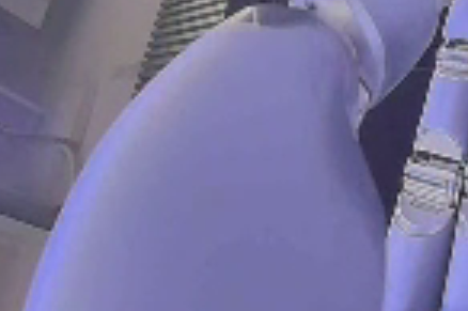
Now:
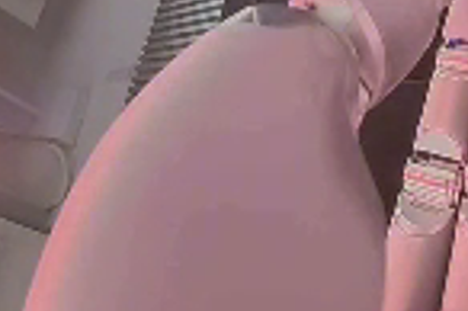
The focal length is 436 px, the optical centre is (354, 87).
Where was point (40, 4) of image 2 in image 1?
[44, 5]
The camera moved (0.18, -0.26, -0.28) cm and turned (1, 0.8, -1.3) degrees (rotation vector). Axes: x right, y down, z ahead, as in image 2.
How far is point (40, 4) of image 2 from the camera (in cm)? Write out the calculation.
Same point in image 1: (44, 5)
Lens distortion: too large to triangulate
Depth by eye ≈ 142.3 cm
